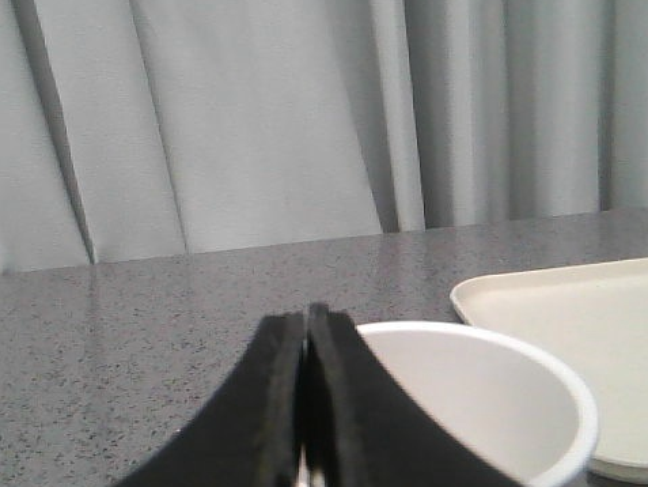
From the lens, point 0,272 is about 636 millimeters away.
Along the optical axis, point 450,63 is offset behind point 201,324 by 162 millimeters.
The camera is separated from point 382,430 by 79 millimeters.
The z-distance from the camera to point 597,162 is 671 millimeters.
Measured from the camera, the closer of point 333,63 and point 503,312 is point 503,312.
